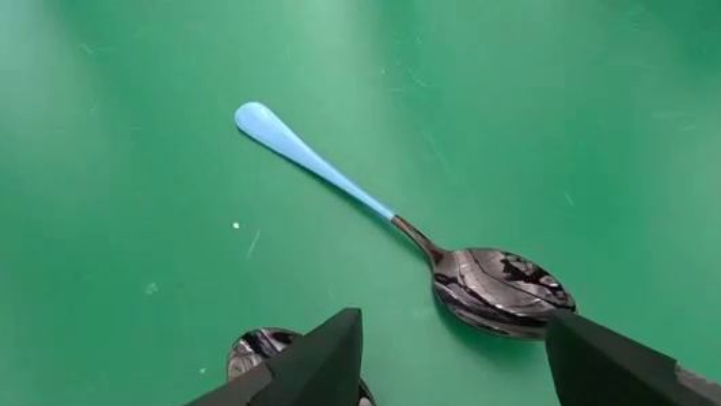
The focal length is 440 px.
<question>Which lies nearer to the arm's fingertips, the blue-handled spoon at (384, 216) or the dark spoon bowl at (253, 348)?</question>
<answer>the dark spoon bowl</answer>
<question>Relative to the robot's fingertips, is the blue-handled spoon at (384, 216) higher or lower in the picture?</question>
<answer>higher</answer>
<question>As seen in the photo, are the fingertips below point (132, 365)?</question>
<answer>no</answer>
